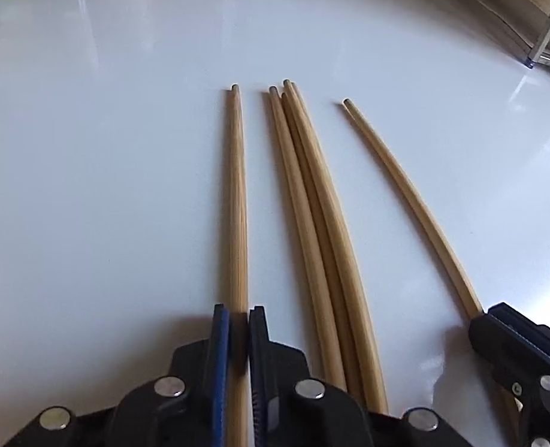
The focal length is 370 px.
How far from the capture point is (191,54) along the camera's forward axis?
8.50 inches

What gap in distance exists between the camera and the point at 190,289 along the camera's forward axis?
135mm

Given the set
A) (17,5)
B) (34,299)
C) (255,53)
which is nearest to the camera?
(34,299)

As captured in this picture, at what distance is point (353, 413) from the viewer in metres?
0.068

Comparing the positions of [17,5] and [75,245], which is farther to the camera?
[17,5]

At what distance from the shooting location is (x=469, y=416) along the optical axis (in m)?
0.122

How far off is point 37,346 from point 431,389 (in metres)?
0.154

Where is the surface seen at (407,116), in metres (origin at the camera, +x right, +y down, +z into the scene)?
(0.084, -0.067, 0.214)

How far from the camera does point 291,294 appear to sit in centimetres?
14.0

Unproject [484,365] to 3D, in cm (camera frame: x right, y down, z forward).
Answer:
(9.4, 6.2, 13.5)

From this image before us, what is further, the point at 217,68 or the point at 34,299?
the point at 217,68

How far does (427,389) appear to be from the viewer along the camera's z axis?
0.127 m

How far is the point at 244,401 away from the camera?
114 mm

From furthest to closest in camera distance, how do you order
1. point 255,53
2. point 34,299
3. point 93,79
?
point 255,53
point 93,79
point 34,299

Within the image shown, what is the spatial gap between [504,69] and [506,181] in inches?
7.10

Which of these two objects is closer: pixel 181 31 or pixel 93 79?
pixel 93 79

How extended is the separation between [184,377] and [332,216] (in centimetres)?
9.2

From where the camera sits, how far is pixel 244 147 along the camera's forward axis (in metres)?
0.176

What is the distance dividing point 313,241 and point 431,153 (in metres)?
0.104

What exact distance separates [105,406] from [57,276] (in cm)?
5.6

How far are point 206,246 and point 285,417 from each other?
0.087m

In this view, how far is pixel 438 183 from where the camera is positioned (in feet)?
0.613

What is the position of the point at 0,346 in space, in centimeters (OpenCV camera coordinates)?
(-10.5, 4.8, 10.7)
